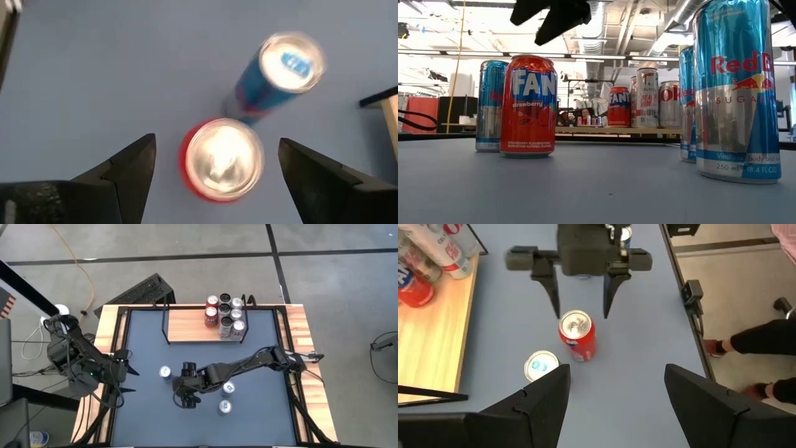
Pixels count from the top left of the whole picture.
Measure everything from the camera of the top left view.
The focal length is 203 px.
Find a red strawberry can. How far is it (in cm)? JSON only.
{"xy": [219, 158], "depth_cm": 14.5}
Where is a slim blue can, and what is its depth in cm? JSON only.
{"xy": [283, 68], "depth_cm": 15.8}
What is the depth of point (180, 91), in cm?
30.9
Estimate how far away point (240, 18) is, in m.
0.359
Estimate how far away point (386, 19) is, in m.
0.382
